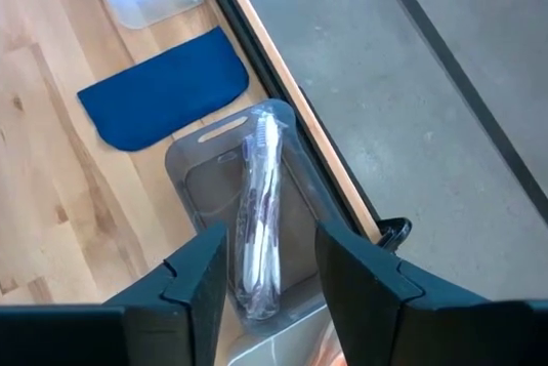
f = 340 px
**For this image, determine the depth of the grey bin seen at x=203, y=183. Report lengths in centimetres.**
Maybe 38.7 centimetres.

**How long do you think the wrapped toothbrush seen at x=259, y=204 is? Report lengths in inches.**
It comes to about 8.0 inches.

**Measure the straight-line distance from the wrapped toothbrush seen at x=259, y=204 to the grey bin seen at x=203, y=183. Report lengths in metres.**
~0.082 metres

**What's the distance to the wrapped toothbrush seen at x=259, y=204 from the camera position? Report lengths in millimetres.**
About 339 millimetres.

